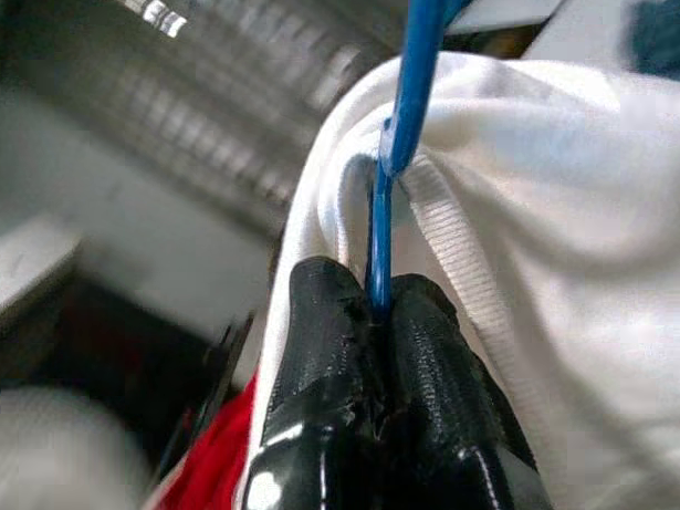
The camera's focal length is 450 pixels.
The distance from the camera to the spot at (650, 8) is 12.4 in.
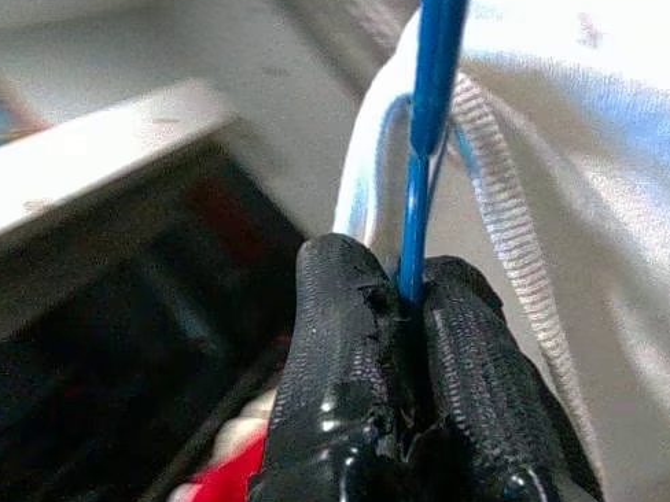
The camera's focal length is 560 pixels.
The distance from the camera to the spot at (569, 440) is 2.5 in.
